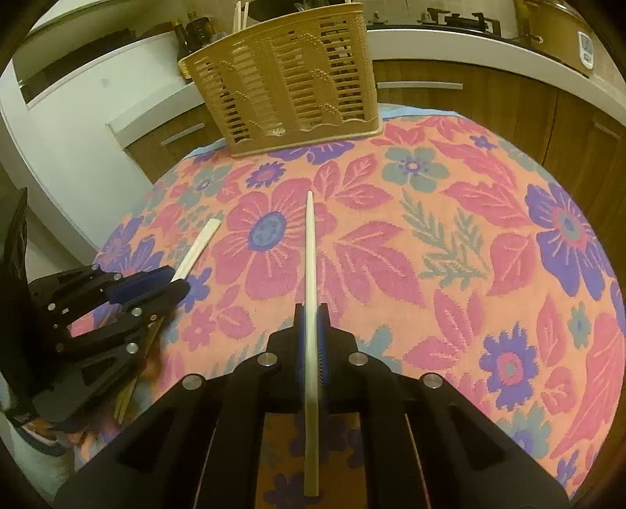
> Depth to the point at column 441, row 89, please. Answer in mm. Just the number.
278
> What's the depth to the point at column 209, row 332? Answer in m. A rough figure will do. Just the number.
0.14
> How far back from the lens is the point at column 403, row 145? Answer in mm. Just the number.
205
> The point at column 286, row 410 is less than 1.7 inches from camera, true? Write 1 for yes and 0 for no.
0
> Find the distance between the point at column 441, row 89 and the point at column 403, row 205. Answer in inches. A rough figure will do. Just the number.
12
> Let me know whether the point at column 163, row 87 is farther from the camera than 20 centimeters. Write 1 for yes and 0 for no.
1
